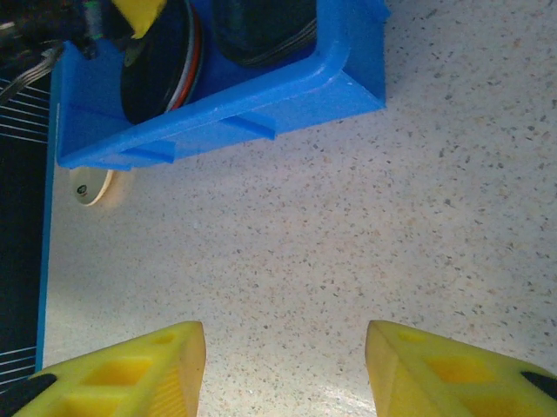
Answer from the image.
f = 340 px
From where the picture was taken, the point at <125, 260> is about 46.3 cm away.
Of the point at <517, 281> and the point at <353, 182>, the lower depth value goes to the point at <517, 281>.
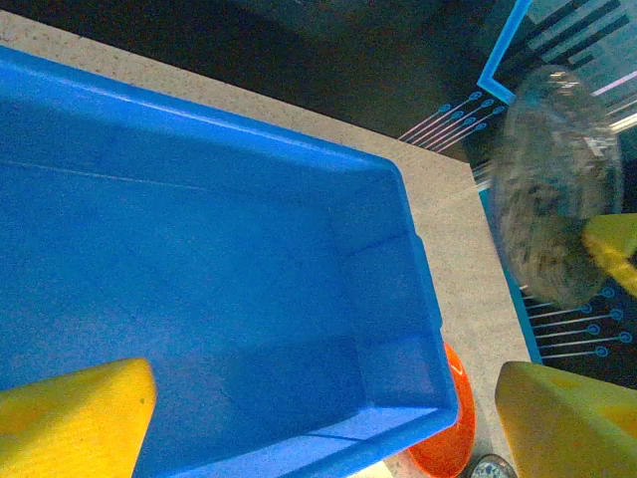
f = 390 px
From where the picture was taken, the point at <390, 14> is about 36.4 cm away.
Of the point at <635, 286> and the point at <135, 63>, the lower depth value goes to the point at <635, 286>.
